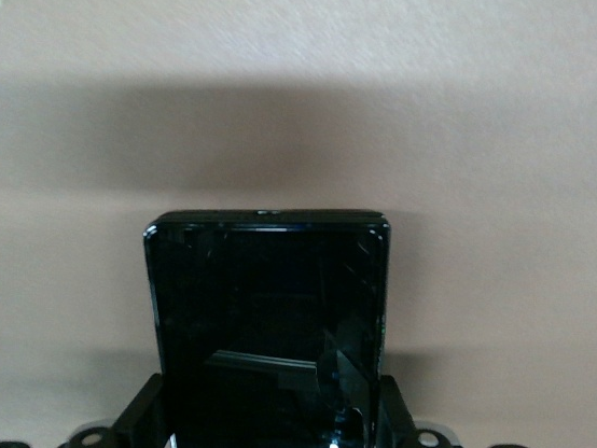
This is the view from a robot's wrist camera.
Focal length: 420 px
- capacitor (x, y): not in the image
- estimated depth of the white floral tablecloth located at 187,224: white floral tablecloth not found
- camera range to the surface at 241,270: 12 centimeters
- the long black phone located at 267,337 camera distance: 13 centimeters
